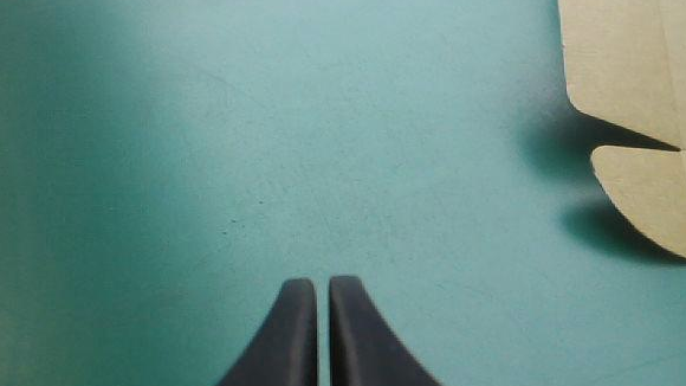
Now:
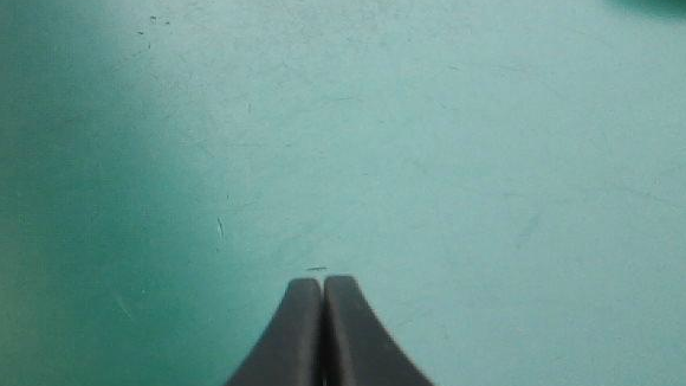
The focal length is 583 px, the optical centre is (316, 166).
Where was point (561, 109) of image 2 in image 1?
[511, 327]
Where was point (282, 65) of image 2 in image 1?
[320, 269]
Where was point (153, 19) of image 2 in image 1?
[233, 222]
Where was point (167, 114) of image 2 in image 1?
[238, 300]
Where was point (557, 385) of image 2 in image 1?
out of view
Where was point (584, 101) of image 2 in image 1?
[528, 323]
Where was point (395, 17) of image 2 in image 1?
[402, 239]
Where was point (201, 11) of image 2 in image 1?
[267, 219]
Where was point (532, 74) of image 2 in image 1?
[494, 296]
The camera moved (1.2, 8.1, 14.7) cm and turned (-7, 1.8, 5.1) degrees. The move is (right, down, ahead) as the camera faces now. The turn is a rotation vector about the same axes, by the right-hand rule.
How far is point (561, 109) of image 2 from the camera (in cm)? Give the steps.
Match in image 1: (511, 327)
Lens distortion: small
With the camera's turn undone = (511, 327) rotated by (7, -1.8, -5.1) degrees = (496, 235)
Shift in y = 235 − 109 = 126 px
Pixels from centre = 235 − 166 = 69 px
Depth = (focal length × move down − pixels from centre × move ahead) / shift = (583 × 8.1 − 69 × 14.7) / 126 = (4722.3 − 1014.3) / 126 = 3708 / 126 = 29.4 cm
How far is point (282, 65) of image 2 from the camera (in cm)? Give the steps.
Match in image 1: (320, 269)
Lens distortion: small
With the camera's turn undone = (320, 269) rotated by (7, -1.8, -5.1) degrees = (308, 197)
Shift in y = 197 − 65 = 132 px
Pixels from centre = 197 − 166 = 31 px
Depth = (focal length × move down − pixels from centre × move ahead) / shift = (583 × 8.1 − 31 × 14.7) / 132 = (4722.3 − 455.7) / 132 = 4266.6 / 132 = 32.3 cm
